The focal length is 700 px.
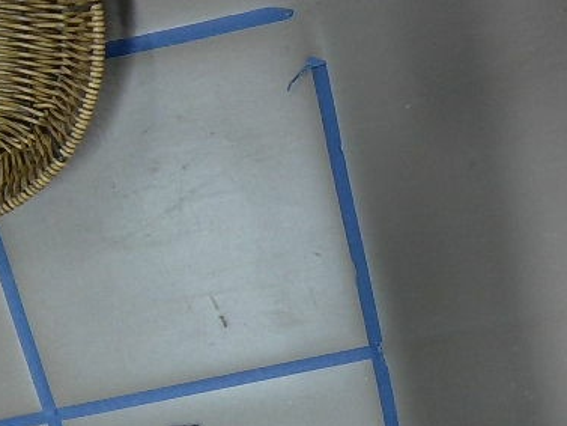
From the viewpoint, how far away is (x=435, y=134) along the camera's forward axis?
0.452 metres

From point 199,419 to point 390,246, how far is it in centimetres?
18.8

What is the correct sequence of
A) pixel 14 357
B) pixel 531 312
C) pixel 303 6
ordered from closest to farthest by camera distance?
pixel 303 6 < pixel 531 312 < pixel 14 357

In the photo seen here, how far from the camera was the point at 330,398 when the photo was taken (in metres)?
0.503

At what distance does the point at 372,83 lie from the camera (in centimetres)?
44.7

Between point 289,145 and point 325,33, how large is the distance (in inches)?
2.93

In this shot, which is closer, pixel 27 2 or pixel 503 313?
pixel 27 2

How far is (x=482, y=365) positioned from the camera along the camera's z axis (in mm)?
488

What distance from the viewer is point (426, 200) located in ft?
1.519

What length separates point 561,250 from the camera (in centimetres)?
46.4

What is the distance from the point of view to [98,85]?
41.9 centimetres

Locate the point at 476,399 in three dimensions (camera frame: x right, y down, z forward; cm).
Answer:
(13.8, 13.5, 49.5)

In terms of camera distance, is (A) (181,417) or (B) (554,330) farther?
(A) (181,417)

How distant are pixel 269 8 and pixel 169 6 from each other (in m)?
0.062

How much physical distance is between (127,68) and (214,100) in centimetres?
5.8

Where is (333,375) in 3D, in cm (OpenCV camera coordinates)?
(3.5, 11.6, 49.9)

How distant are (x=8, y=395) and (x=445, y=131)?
359 millimetres

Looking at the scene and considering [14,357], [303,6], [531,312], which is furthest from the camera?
[14,357]

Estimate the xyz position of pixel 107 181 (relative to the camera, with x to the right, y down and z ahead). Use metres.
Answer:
(-0.115, -0.021, 0.476)

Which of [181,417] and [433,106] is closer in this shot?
[433,106]

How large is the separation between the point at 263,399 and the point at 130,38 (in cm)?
26.2

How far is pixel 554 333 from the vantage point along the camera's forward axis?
479 millimetres

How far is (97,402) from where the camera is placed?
517 mm
